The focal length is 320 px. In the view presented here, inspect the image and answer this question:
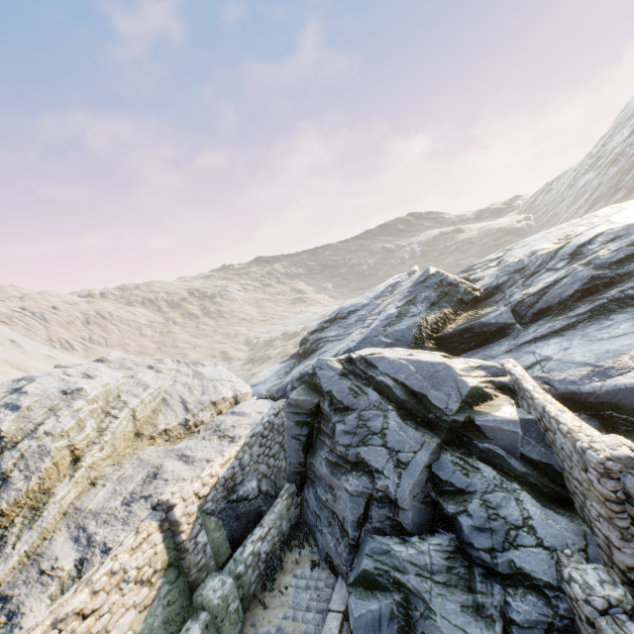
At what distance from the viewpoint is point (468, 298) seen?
16.0m

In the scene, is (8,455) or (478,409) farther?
(8,455)

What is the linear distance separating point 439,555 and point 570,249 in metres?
14.4

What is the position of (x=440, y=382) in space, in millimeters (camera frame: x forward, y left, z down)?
(8828, -3435, 1835)

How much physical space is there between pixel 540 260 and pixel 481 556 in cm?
1425

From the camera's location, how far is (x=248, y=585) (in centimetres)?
777

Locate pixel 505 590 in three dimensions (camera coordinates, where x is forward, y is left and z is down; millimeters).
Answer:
(5949, -3542, 5140)

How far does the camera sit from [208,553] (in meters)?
7.71

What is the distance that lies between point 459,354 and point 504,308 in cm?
275

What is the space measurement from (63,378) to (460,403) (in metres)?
17.5

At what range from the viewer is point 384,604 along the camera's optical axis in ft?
20.0

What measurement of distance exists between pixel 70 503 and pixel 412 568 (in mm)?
9717

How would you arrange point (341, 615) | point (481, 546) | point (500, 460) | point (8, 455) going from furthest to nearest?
1. point (8, 455)
2. point (500, 460)
3. point (341, 615)
4. point (481, 546)

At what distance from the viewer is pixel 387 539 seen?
7012 millimetres

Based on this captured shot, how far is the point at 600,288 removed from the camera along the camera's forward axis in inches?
480

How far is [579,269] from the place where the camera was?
12.9 metres

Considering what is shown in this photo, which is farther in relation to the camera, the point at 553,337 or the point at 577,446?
the point at 553,337

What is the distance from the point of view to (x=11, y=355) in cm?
5309

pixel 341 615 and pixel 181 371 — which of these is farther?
pixel 181 371

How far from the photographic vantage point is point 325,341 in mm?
17828

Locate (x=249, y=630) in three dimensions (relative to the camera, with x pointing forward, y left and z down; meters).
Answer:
(7.09, 1.52, 7.01)

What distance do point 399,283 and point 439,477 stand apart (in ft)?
37.9

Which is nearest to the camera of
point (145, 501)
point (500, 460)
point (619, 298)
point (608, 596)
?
point (608, 596)
